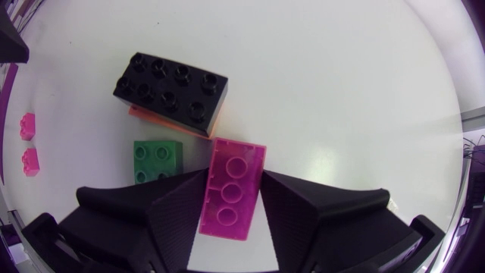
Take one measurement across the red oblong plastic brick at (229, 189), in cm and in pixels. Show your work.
Physical size ≈ 4.0 cm
Edge pixels: (206, 185), (258, 194)
Size in pixels = √((258 − 206)² + (194 − 185)²) = 53 px
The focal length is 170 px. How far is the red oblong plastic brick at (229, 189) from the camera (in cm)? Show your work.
Distance from the camera = focal length × physical size / size in pixels = 170 × 4.0 / 53 = 12.8 cm
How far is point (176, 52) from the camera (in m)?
0.131
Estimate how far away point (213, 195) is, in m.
0.127
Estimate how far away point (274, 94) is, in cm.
13.0
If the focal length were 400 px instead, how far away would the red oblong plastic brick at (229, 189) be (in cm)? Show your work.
Distance from the camera = focal length × physical size / size in pixels = 400 × 4.0 / 53 = 30.2 cm
